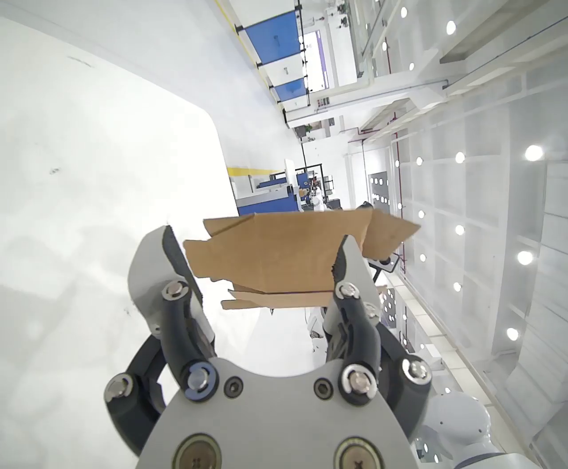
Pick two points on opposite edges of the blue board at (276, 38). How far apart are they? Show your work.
True size ≈ 85.4 cm
Endpoints: (254, 46), (297, 31)
Size in the image = √((297 - 254)² + (46 - 31)²) = 46 px
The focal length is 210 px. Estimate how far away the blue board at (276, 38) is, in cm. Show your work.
Distance = focal length × true size / size in the image = 210 × 85.4 / 46 = 389.9 cm
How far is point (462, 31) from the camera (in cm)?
451.3
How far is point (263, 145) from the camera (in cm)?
401.3
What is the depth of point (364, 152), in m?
8.19
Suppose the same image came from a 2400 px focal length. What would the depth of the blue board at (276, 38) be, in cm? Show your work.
Distance = focal length × true size / size in the image = 2400 × 85.4 / 46 = 4455.7 cm
